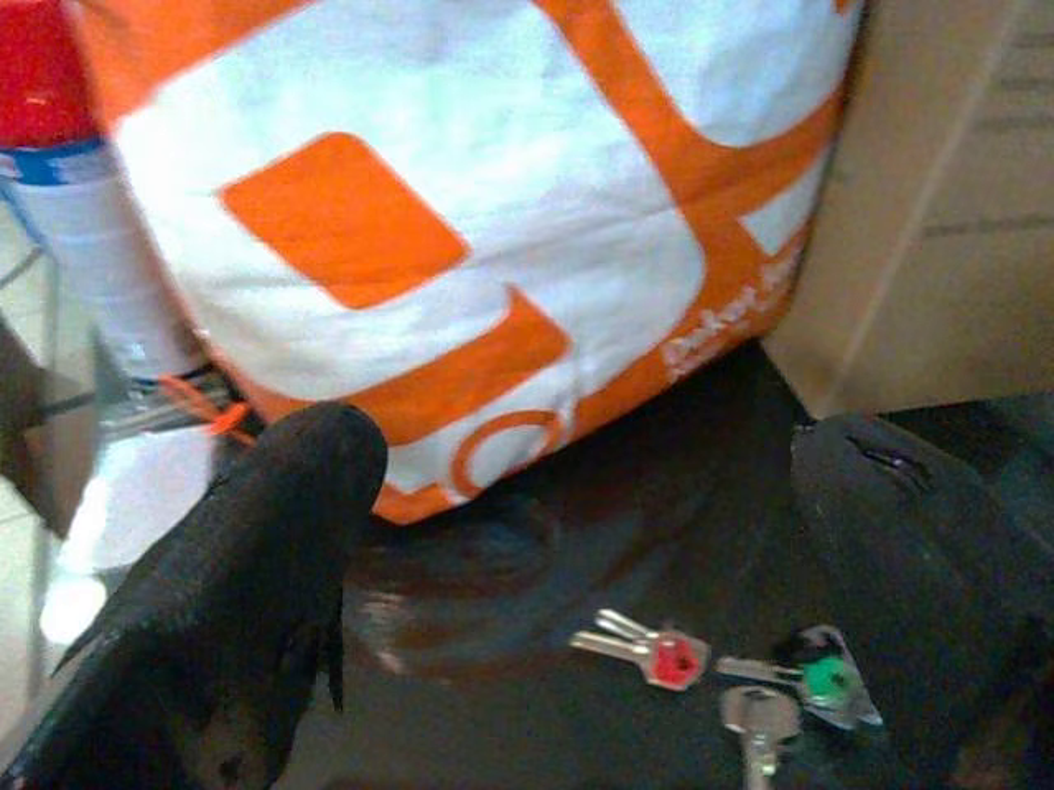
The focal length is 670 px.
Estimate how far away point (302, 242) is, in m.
0.216
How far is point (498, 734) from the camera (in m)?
0.256
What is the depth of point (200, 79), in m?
0.186
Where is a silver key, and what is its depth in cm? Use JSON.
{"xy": [671, 657], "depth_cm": 26.9}
